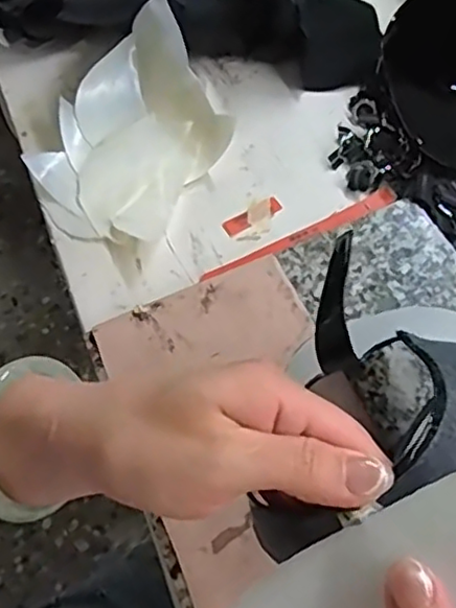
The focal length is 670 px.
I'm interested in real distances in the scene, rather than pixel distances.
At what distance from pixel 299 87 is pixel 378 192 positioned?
15.0 cm

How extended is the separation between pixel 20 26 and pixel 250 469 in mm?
605

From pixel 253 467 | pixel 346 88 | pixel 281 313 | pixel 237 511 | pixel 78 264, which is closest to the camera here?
pixel 253 467

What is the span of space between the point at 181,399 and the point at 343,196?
366mm

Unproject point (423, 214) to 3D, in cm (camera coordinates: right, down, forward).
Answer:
(15.4, -7.1, 51.7)

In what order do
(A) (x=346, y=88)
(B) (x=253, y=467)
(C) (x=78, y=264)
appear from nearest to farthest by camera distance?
(B) (x=253, y=467)
(C) (x=78, y=264)
(A) (x=346, y=88)

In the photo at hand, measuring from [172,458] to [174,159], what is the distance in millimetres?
398

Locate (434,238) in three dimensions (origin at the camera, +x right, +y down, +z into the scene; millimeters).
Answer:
(159, -50, 504)

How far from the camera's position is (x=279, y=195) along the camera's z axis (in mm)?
571

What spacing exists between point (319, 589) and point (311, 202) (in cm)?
36.9

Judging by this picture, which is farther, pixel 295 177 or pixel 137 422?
pixel 295 177

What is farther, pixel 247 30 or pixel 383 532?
pixel 247 30

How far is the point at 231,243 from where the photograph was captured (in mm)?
551

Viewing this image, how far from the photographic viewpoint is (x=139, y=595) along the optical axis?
1.755ft

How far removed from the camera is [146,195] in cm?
57.1

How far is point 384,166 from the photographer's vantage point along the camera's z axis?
56.4 centimetres

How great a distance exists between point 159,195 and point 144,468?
1.208ft

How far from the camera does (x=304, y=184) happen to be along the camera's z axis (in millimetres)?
572

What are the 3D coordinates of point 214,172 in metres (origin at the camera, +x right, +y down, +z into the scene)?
(-0.011, -0.116, 0.580)

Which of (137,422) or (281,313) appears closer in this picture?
(137,422)

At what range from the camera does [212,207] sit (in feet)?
1.863

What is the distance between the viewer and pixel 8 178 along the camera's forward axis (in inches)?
61.19

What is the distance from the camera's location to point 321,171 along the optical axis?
57.6 cm
